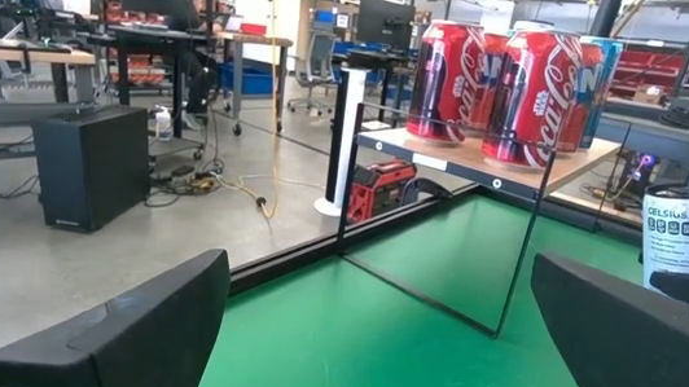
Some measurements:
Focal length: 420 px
viewer distance to the surface at [13, 167]: 8.4 ft
the surface at [426, 377]–the surface at [272, 203] distance: 7.6 ft
farthest of the surface at [272, 203] and the surface at [105, 285]: The surface at [272, 203]
depth at the surface at [663, 369]: 0.2 ft
the surface at [426, 377] z distance from camera: 1.1 ft
